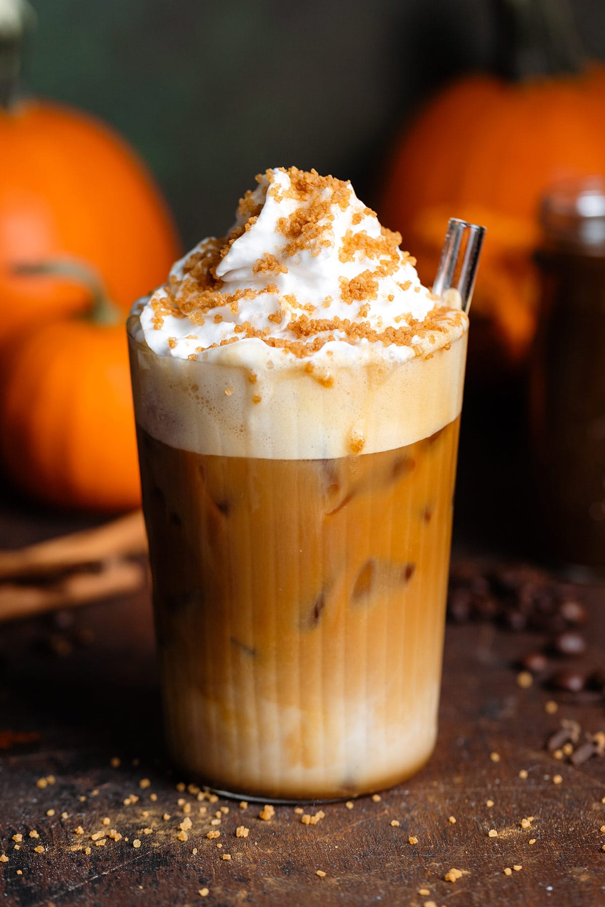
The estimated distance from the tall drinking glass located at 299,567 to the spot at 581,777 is 10.8 cm.
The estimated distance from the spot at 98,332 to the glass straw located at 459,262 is 22.2 cm.
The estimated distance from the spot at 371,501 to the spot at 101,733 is 12.3 cm.
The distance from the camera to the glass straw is 44.5 cm.
